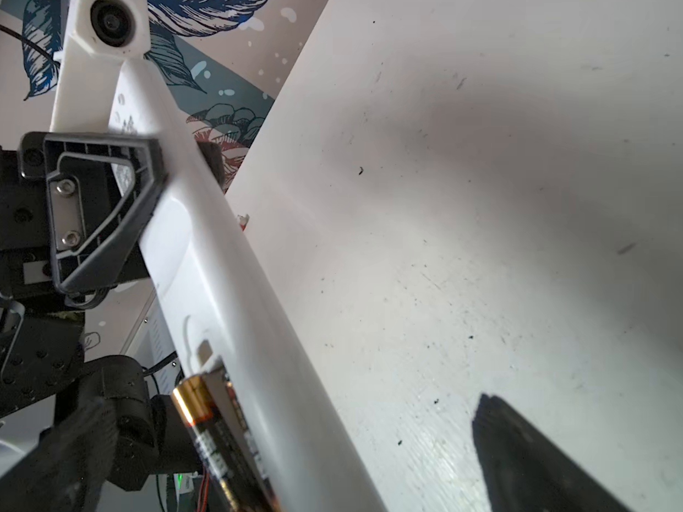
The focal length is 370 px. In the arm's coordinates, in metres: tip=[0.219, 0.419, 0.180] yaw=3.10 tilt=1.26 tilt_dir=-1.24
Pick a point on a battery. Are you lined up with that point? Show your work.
Battery: pixel (233, 474)
Where the gripper would land if it went straight down: (291, 415)
Error right in the picture ≈ -0.026 m
Error up in the picture ≈ -0.011 m
Picture right, in the arm's axes = (cos(yaw), sin(yaw)) = (cos(3.10), sin(3.10)) = (-0.999, 0.042)
Picture up, in the arm's axes = (-sin(yaw), cos(yaw)) = (-0.042, -0.999)
Move = error right × picture right + error up × picture up = -0.026 × (-0.999, 0.042) + (-0.011) × (-0.042, -0.999) = (0.026, 0.010) m
Target = tip + move = (0.219, 0.419) + (0.026, 0.010) = (0.245, 0.429) m
Length of the move = √(0.026² + 0.010²) = 0.028 m
Lined up (within 0.02 m)? 0.028 ≥ 0.02, so no
